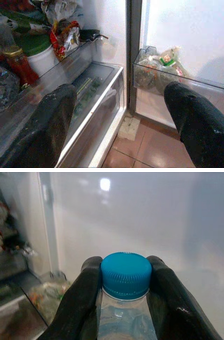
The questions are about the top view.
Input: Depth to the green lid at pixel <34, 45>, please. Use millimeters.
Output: 361 mm
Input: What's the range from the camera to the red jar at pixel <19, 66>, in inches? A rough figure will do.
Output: 13 in
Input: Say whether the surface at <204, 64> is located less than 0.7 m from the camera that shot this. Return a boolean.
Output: True
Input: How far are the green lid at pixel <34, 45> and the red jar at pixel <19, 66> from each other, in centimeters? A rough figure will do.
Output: 7 cm
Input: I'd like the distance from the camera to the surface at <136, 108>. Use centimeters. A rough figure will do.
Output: 71 cm
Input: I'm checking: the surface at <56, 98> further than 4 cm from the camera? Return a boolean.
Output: True
